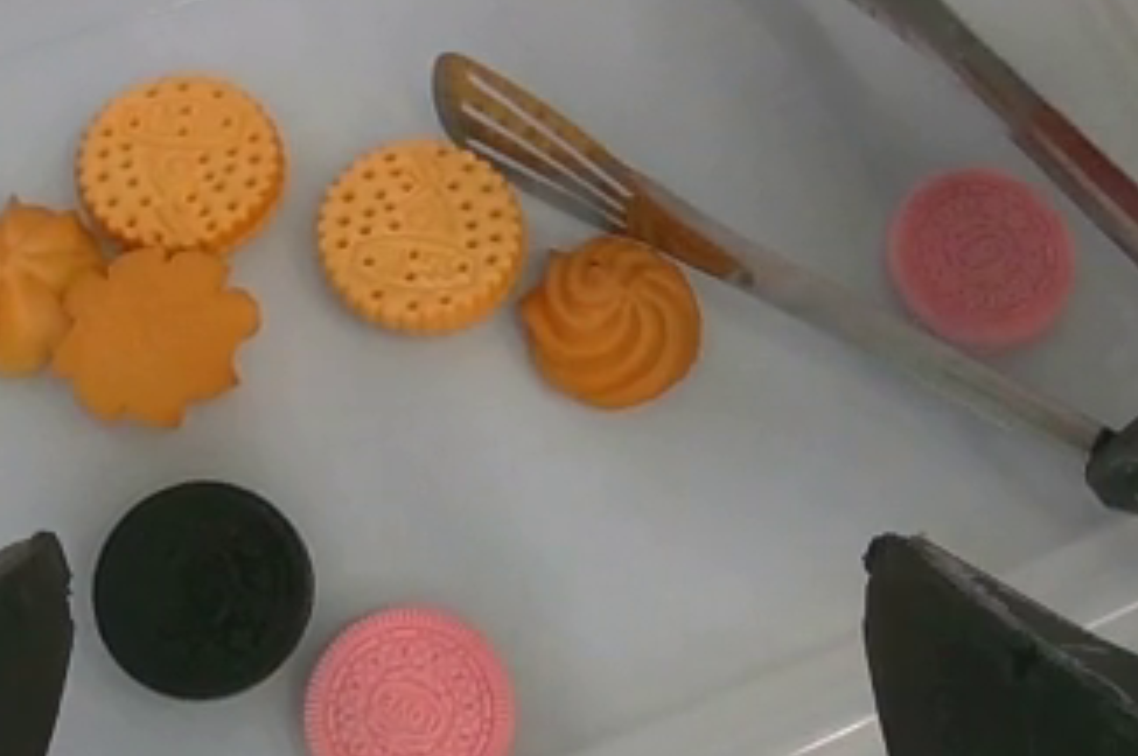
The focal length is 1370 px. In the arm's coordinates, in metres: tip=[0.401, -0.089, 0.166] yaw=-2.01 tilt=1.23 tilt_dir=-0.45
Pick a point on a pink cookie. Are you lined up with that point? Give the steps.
Pink cookie: at (407, 719)
Where the gripper would land if lowered vertically: (451, 737)
Error right in the image ~ -0.009 m
Error up in the image ~ 0.003 m
Image right, in the arm's axes = (cos(yaw), sin(yaw)) = (cos(-2.01), sin(-2.01)) = (-0.425, -0.905)
Image up, in the arm's axes = (-sin(yaw), cos(yaw)) = (0.905, -0.425)
Move = error right * image right + error up * image up = -0.009 * (-0.425, -0.905) + 0.003 * (0.905, -0.425) = (0.007, 0.007) m
New position = tip + move = (0.401, -0.089) + (0.007, 0.007) = (0.408, -0.082) m
Distance to move = sqrt(0.007**2 + 0.007**2) = 0.010 m
Lined up (within 0.02 m)? 0.010 < 0.02, so yes
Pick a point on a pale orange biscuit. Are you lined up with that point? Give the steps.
Pale orange biscuit: at (421, 232)
Where the gripper would land if lowered vertically: (451, 737)
Error right in the image ~ -0.008 m
Error up in the image ~ 0.113 m
Image right, in the arm's axes = (cos(yaw), sin(yaw)) = (cos(-2.01), sin(-2.01)) = (-0.425, -0.905)
Image up, in the arm's axes = (-sin(yaw), cos(yaw)) = (0.905, -0.425)
Move = error right * image right + error up * image up = -0.008 * (-0.425, -0.905) + 0.113 * (0.905, -0.425) = (0.106, -0.041) m
New position = tip + move = (0.401, -0.089) + (0.106, -0.041) = (0.507, -0.130) m
Distance to move = sqrt(0.106**2 + (-0.041)**2) = 0.114 m
Lined up (within 0.02 m)? 0.114 >= 0.02, so no
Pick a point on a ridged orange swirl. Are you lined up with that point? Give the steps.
Ridged orange swirl: at (611, 316)
Where the gripper would land if lowered vertically: (451, 737)
Error right in the image ~ 0.035 m
Error up in the image ~ 0.092 m
Image right, in the arm's axes = (cos(yaw), sin(yaw)) = (cos(-2.01), sin(-2.01)) = (-0.425, -0.905)
Image up, in the arm's axes = (-sin(yaw), cos(yaw)) = (0.905, -0.425)
Move = error right * image right + error up * image up = 0.035 * (-0.425, -0.905) + 0.092 * (0.905, -0.425) = (0.068, -0.071) m
New position = tip + move = (0.401, -0.089) + (0.068, -0.071) = (0.469, -0.160) m
Distance to move = sqrt(0.068**2 + (-0.071)**2) = 0.098 m
Lined up (within 0.02 m)? 0.098 >= 0.02, so no
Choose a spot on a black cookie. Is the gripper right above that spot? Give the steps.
Black cookie: at (204, 582)
Where the gripper would land if lowered vertically: (451, 737)
Error right in the image ~ -0.052 m
Error up in the image ~ 0.031 m
Image right, in the arm's axes = (cos(yaw), sin(yaw)) = (cos(-2.01), sin(-2.01)) = (-0.425, -0.905)
Image up, in the arm's axes = (-sin(yaw), cos(yaw)) = (0.905, -0.425)
Move = error right * image right + error up * image up = -0.052 * (-0.425, -0.905) + 0.031 * (0.905, -0.425) = (0.050, 0.034) m
New position = tip + move = (0.401, -0.089) + (0.050, 0.034) = (0.451, -0.055) m
Distance to move = sqrt(0.050**2 + 0.034**2) = 0.060 m
Lined up (within 0.02 m)? 0.060 >= 0.02, so no
